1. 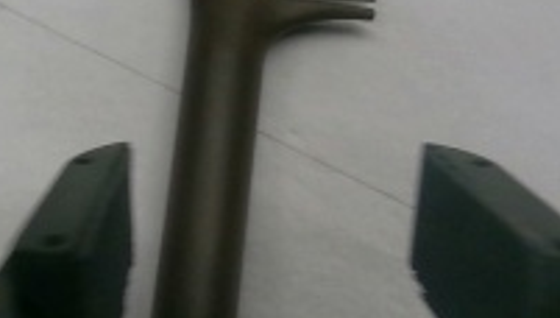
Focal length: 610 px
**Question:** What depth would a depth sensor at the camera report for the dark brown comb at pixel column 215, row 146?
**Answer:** 13.5 centimeters

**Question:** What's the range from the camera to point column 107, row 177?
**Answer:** 8.5 centimeters

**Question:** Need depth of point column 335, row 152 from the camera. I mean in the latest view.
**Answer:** 15.2 centimeters

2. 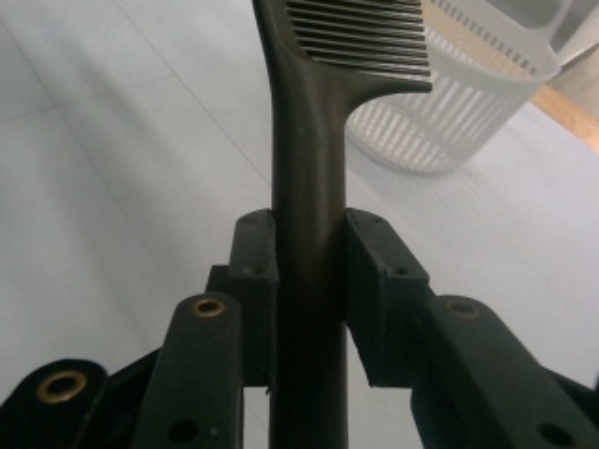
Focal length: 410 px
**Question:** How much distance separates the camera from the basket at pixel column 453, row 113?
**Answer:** 26.4 centimeters

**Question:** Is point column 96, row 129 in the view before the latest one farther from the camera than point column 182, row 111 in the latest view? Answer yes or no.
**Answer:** no

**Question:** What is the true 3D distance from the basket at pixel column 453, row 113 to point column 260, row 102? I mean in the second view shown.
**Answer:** 14.3 centimeters

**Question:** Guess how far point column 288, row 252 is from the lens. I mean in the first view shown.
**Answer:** 14.7 centimeters

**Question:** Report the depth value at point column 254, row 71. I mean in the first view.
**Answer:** 14.2 centimeters

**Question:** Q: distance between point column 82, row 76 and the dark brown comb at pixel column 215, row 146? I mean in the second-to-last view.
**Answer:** 4.3 centimeters

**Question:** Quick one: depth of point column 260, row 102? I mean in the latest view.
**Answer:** 32.2 centimeters

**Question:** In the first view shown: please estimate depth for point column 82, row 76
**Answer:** 15.0 centimeters

